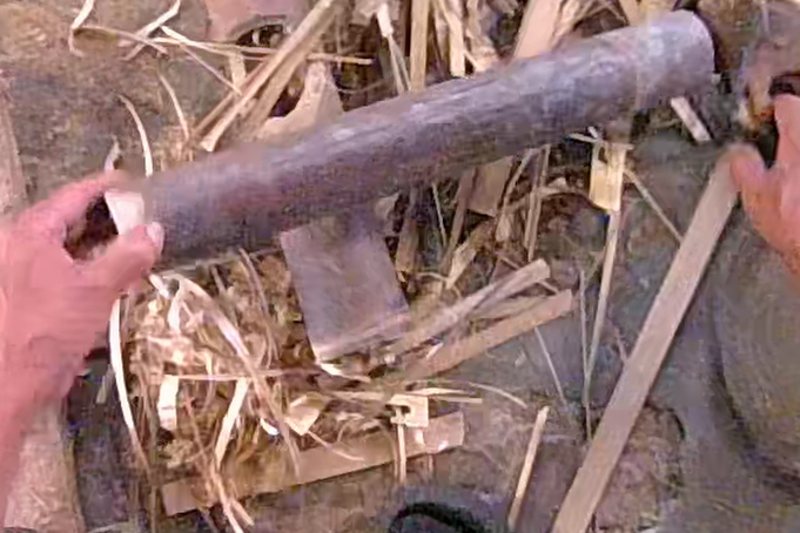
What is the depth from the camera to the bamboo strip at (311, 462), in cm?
58.8
